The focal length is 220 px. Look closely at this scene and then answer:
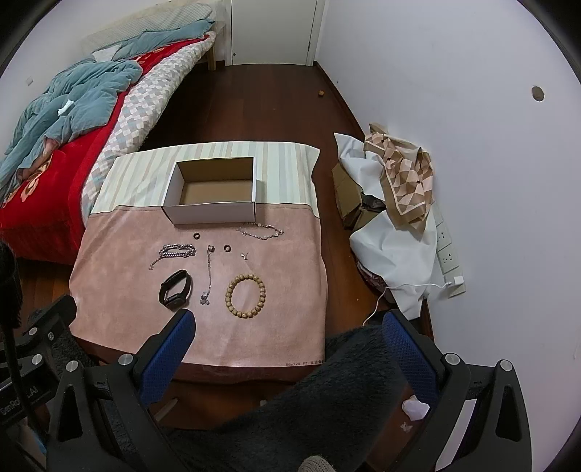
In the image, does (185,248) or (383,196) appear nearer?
(185,248)

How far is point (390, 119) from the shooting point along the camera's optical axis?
90.1cm

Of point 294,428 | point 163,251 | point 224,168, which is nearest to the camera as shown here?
point 294,428

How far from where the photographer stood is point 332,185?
1098mm

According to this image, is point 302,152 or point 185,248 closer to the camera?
point 185,248

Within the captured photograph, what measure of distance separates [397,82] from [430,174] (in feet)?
1.666

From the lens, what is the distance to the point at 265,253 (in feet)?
1.392

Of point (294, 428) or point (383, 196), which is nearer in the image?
point (294, 428)

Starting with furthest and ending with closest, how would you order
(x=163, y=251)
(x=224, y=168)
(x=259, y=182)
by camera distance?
(x=259, y=182) > (x=224, y=168) > (x=163, y=251)

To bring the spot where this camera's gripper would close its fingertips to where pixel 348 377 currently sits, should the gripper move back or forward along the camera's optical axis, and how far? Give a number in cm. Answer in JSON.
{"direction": "forward", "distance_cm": 13.7}

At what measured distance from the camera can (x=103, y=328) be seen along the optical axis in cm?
31.7

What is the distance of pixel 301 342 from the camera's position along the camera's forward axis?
0.362 m

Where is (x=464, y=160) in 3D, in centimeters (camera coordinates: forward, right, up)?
(52.5, 58.1, 28.5)

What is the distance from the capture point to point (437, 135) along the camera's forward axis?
62.7 cm

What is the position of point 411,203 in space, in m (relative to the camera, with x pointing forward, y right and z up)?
(0.695, 0.434, 0.152)

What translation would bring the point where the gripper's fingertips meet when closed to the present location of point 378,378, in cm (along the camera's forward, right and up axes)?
(12.3, 12.2, -14.5)

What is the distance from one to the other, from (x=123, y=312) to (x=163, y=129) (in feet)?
4.472

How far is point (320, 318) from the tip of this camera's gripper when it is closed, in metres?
0.281

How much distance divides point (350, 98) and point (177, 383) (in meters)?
1.878

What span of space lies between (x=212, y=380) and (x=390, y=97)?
1.272 meters

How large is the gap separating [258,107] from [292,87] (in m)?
0.470

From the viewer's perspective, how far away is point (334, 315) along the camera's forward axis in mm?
823

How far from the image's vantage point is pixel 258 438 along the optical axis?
0.771ft

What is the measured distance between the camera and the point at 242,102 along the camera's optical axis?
1373 millimetres

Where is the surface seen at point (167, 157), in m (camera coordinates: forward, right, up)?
(0.511, -0.327, 0.244)

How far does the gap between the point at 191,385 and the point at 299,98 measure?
1884 mm

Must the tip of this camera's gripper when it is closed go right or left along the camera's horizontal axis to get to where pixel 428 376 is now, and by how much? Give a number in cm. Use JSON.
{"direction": "right", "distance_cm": 5.0}
